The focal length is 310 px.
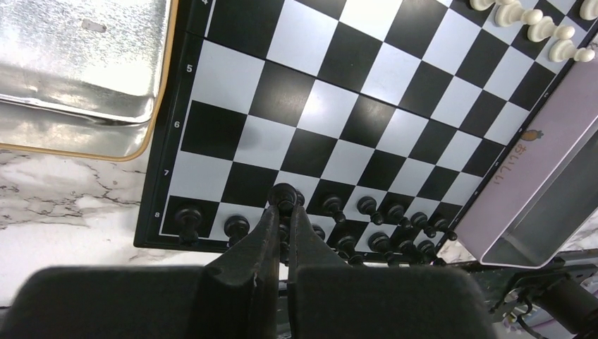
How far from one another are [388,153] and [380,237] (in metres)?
0.080

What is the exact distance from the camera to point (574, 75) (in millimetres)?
237

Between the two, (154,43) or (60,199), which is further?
(60,199)

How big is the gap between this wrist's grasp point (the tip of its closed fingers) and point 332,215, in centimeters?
9.6

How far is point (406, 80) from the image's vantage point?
197 millimetres

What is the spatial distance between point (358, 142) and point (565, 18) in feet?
0.547

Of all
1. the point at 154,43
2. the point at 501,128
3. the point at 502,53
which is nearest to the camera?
the point at 154,43

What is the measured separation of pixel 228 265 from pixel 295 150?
0.129 metres

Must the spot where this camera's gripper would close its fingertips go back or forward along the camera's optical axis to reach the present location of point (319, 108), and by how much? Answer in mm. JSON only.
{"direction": "forward", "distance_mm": 39}

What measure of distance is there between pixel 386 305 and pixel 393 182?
0.219 meters

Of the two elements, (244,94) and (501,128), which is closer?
(244,94)

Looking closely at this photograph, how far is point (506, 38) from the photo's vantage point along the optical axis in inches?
7.98

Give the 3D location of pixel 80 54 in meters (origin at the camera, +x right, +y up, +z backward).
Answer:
(-0.110, 0.058, -0.149)

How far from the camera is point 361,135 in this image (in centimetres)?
20.9

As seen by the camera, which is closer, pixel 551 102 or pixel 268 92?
pixel 268 92

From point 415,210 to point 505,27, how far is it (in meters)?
0.149

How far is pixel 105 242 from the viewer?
8.29 inches

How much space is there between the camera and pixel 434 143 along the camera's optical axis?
0.764ft

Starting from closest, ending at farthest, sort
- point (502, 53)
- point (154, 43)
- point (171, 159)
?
point (154, 43), point (171, 159), point (502, 53)

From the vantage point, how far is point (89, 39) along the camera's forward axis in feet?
0.483

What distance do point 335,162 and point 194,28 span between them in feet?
0.388

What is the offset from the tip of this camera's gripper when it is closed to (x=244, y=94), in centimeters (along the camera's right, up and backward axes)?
(-2.5, 6.3, -2.1)

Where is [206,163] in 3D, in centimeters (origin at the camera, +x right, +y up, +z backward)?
(-5.8, 0.6, -18.5)

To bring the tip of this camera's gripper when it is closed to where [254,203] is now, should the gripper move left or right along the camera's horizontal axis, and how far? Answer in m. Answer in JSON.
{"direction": "left", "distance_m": 0.025}

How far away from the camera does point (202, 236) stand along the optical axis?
0.212 meters

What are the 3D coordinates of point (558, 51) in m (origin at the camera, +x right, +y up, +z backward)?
(0.185, 0.087, -0.218)

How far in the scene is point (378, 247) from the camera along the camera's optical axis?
26.5cm
